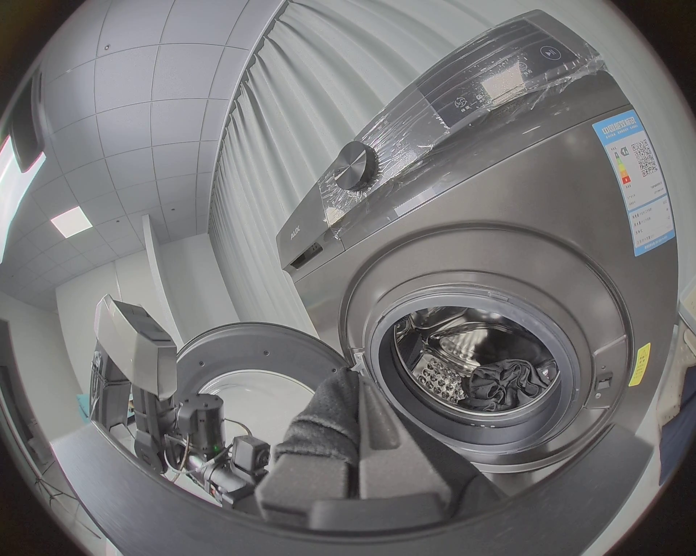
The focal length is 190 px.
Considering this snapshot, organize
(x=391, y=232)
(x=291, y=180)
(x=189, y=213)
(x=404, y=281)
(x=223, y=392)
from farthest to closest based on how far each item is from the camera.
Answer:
(x=189, y=213) → (x=291, y=180) → (x=223, y=392) → (x=404, y=281) → (x=391, y=232)

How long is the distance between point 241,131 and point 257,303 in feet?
6.420

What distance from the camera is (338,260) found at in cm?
29.2

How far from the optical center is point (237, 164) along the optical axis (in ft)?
5.300

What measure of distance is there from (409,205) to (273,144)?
139.5 centimetres

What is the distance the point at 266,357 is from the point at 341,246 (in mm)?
234

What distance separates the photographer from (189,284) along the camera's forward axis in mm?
3092

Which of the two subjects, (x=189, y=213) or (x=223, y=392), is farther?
(x=189, y=213)

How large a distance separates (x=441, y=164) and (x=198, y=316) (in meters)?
4.290

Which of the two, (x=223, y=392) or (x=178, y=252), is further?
(x=178, y=252)

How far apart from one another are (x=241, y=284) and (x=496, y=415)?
2978 millimetres

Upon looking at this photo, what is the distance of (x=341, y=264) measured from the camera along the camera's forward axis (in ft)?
0.950

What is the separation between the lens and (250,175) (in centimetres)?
144.9

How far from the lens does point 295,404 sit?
0.283 meters

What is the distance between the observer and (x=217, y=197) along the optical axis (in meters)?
2.437

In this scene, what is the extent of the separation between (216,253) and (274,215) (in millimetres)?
3022

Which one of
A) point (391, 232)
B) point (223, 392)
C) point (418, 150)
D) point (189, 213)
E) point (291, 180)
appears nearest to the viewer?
point (418, 150)

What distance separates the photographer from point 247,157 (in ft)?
4.648

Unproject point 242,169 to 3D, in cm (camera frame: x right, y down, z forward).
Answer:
(-105.0, -106.6, 155.0)

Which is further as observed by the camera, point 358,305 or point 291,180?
point 291,180

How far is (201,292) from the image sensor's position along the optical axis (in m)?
3.194

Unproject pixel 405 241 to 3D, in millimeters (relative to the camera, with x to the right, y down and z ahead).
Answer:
(65, -42, 210)

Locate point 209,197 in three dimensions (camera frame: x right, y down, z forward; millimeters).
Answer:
(-2439, -1412, 2685)
